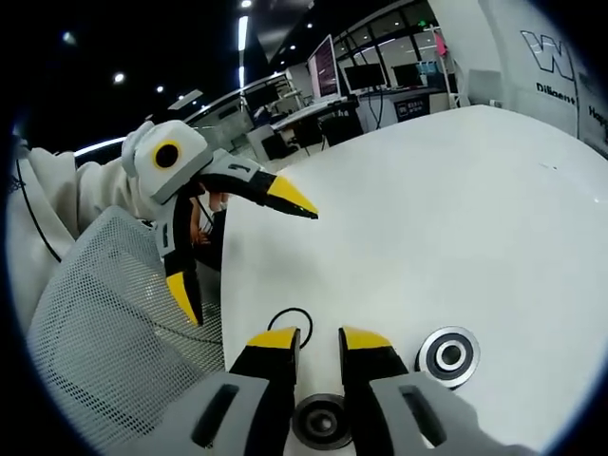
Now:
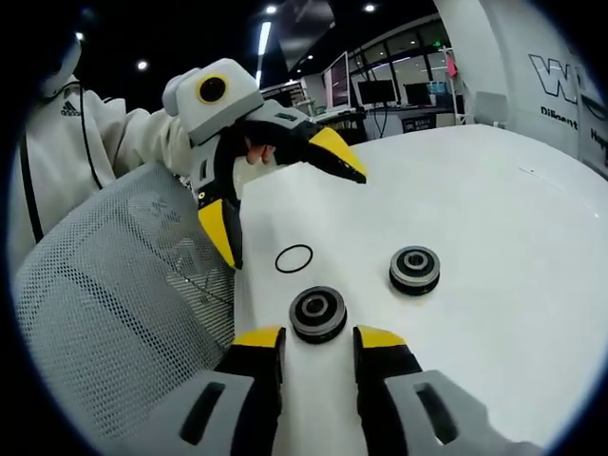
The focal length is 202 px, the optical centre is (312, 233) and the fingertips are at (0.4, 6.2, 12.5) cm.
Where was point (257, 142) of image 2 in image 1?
[215, 191]
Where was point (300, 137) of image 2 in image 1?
[258, 188]
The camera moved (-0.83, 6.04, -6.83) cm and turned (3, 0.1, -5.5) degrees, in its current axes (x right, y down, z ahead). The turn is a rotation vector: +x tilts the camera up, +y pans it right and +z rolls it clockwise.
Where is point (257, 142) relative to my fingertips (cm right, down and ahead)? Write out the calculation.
Match in image 1: (215, 191)
Lens distortion: small
Without the rotation = (215, 191) rotated by (-3, -0.1, 5.5) degrees = (220, 193)
Disparity in y = 193 - 142 = 51 px
Pixels from centre = 193 - 233 = -40 px
Depth = (focal length × move down - pixels from centre × move ahead) / disparity = (202 × 6.04 - (-40) × (-6.83)) / 51 = (1220.08 - 273.2) / 51 = 946.88 / 51 = 18.6 cm
Right of the camera ≈ -5.6 cm
Down from the camera ≈ -9.2 cm
From the fingertips = (right, down, depth) - fingertips = (-5.6, -9.2, 18.6) - (0.4, 6.2, 12.5) = (-6.0, -15.4, 6.1) cm
Between the fingers? no
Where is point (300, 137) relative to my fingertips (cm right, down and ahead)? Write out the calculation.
Match in image 1: (258, 188)
Lens distortion: too large to triangulate
Depth ≈ 13.7 cm
Right of the camera ≈ -0.9 cm
Down from the camera ≈ -7.1 cm
From the fingertips = (right, down, depth) - fingertips = (-0.9, -7.1, 13.7) - (0.4, 6.2, 12.5) = (-1.3, -13.3, 1.2) cm
Between the fingers? no
